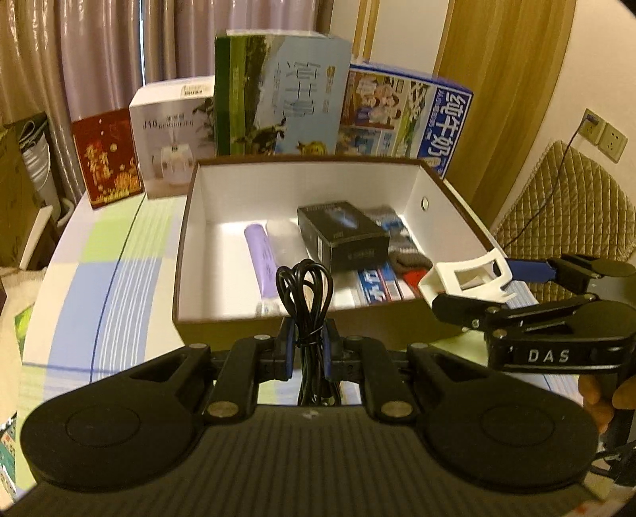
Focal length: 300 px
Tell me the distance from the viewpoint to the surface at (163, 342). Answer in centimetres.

30.3cm

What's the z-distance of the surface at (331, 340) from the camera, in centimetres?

10.7cm

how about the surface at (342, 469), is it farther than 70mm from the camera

No

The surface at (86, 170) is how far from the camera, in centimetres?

37.9cm

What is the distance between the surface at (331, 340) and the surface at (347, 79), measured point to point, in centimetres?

42.4cm

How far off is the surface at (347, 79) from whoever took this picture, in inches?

15.8in

